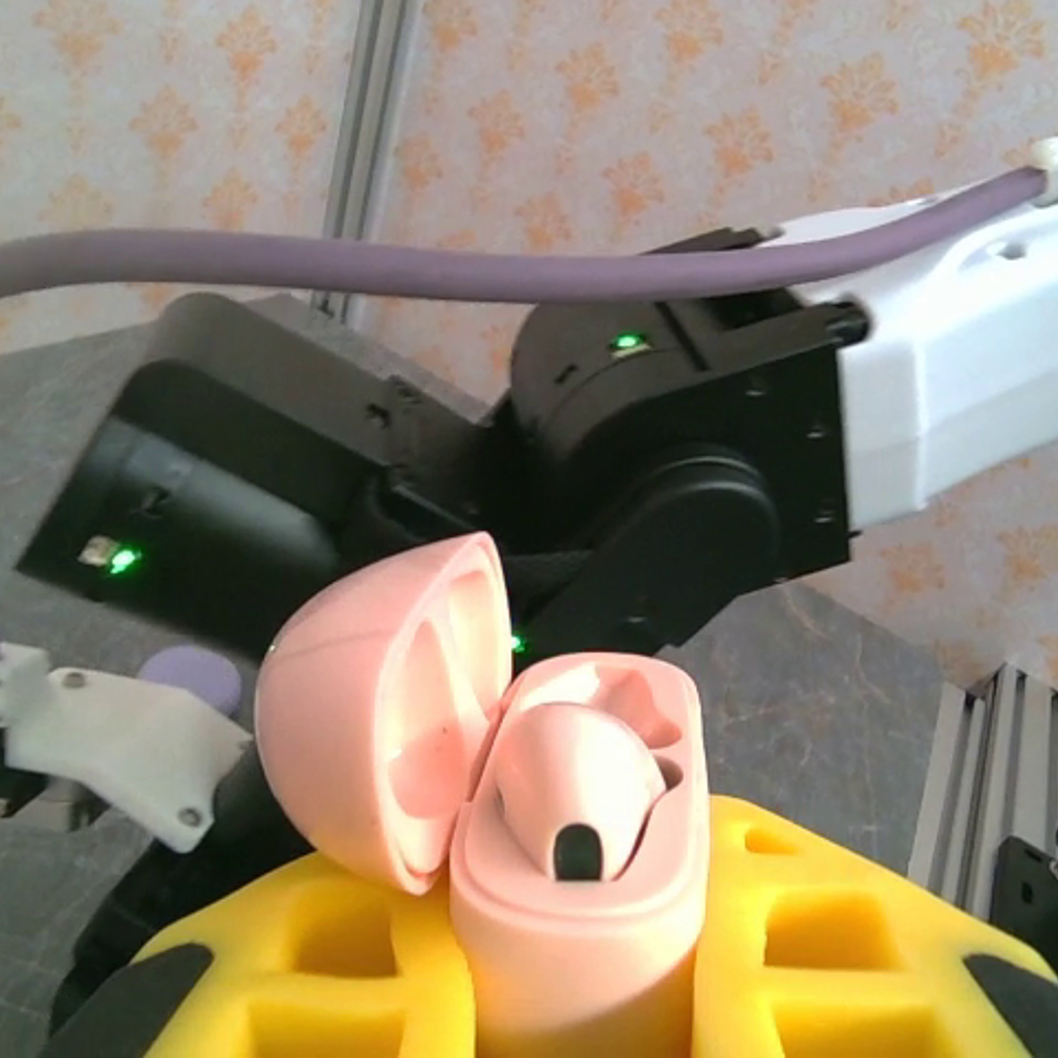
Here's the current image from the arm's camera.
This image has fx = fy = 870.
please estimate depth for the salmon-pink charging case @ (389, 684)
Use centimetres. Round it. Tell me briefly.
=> The salmon-pink charging case @ (389, 684) lies at roughly 6 centimetres from the camera.
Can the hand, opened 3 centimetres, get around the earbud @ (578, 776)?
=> Yes
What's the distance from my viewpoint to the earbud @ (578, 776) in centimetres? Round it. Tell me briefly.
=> Looking through the camera, the earbud @ (578, 776) is about 7 centimetres away.
